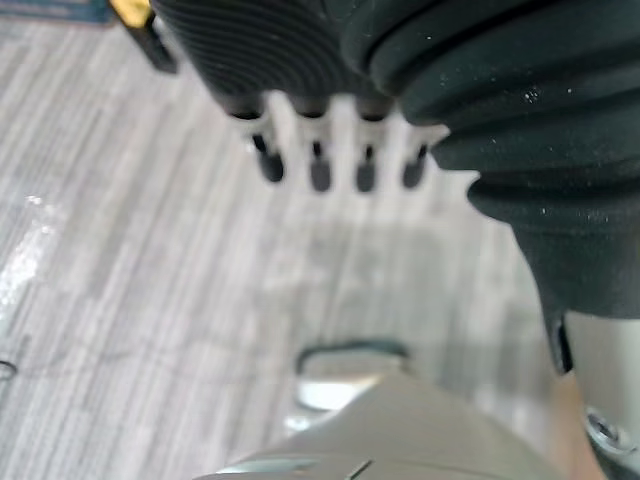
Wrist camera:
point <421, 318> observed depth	20 in
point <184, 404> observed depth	19 in
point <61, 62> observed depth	24 in
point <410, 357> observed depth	20 in
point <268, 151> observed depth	6 in
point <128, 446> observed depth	18 in
